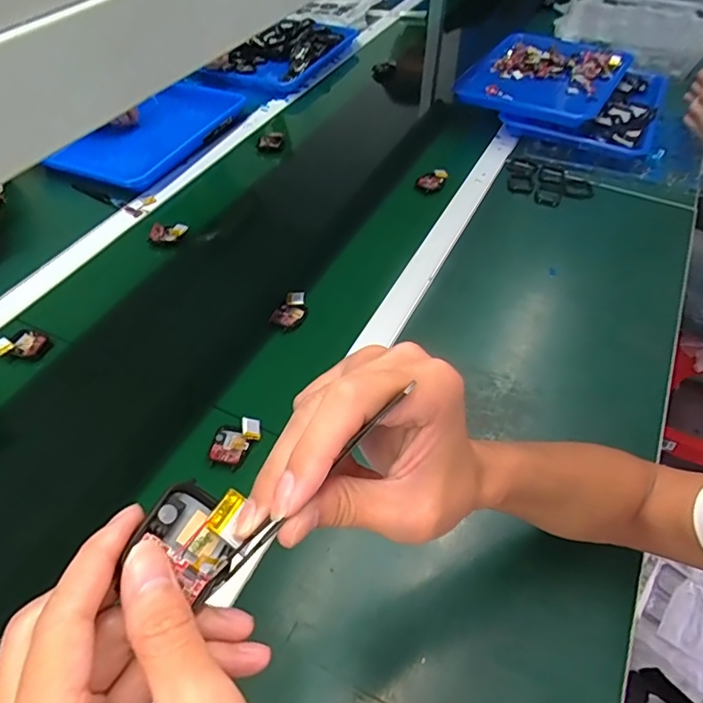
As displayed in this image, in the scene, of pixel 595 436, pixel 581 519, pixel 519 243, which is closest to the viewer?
pixel 581 519

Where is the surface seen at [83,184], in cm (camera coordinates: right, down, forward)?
(-41.7, -26.0, 80.5)

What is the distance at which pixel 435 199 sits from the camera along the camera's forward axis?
2.746 feet

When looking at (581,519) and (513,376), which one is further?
(513,376)

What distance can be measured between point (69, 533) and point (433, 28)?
5.539 feet

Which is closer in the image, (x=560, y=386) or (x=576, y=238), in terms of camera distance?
(x=560, y=386)

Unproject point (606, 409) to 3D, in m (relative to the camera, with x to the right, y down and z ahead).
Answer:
(0.275, 0.063, 0.560)

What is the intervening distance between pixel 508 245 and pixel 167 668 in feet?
2.155

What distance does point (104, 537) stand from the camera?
18.8 cm

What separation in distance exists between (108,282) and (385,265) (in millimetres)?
466

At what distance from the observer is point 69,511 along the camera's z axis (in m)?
0.556

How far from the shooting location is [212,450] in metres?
0.513

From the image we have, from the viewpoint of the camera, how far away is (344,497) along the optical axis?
213 mm

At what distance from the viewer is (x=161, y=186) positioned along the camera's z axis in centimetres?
82.5

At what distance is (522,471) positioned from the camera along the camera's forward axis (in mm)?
302

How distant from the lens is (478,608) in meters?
0.445

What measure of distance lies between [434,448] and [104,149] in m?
0.930

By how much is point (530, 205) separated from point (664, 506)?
1.764 feet

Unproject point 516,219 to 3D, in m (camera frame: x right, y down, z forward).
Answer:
(0.235, -0.189, 0.740)

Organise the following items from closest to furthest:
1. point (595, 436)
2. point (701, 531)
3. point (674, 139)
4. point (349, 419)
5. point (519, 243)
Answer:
1. point (349, 419)
2. point (701, 531)
3. point (595, 436)
4. point (519, 243)
5. point (674, 139)

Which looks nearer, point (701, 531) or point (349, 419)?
point (349, 419)

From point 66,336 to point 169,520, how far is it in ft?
1.699

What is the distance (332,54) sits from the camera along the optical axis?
3.662 feet
